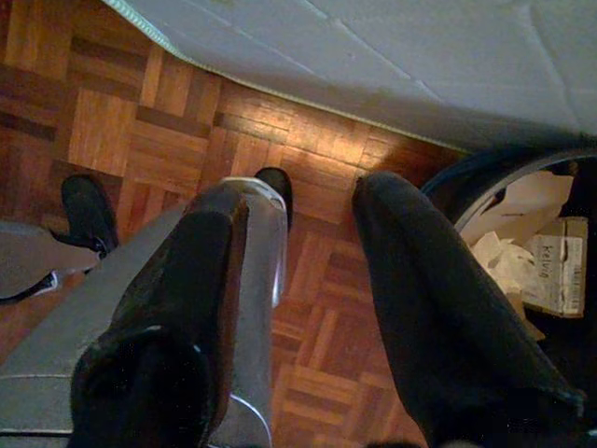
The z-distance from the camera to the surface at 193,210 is 0.08 metres.
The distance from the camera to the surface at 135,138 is 0.62 metres.
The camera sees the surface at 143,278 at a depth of 0.07 metres.
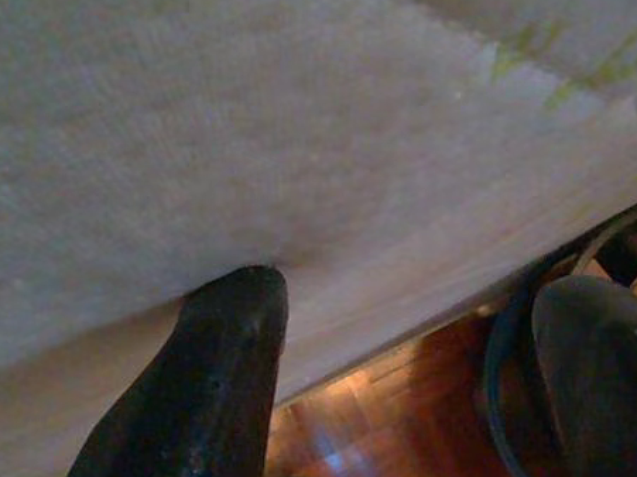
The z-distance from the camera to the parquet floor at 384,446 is 0.61 metres.
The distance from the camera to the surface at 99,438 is 0.07 metres.
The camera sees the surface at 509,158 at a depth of 0.10 metres.
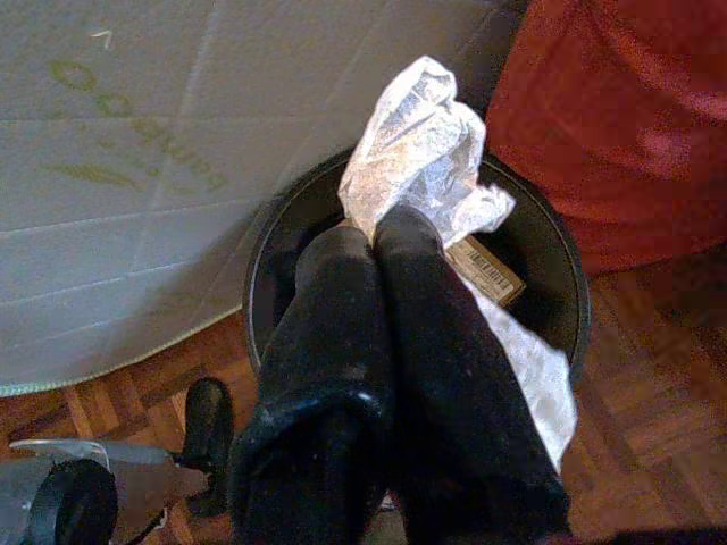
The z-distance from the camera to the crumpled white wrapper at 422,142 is 0.10 metres.
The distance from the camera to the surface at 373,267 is 0.07 metres.
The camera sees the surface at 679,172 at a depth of 0.30 metres.
